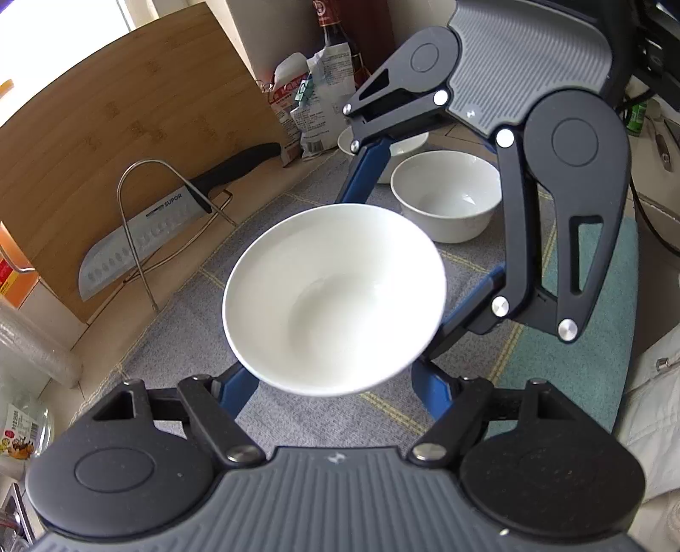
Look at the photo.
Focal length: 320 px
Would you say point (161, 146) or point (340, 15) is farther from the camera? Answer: Point (340, 15).
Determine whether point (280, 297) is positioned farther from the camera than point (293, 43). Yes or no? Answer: No.
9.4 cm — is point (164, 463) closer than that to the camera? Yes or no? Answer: Yes.
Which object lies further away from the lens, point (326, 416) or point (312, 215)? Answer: Point (326, 416).
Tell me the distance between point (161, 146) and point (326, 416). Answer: 32.4 cm.
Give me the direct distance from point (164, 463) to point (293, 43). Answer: 57.8 cm.
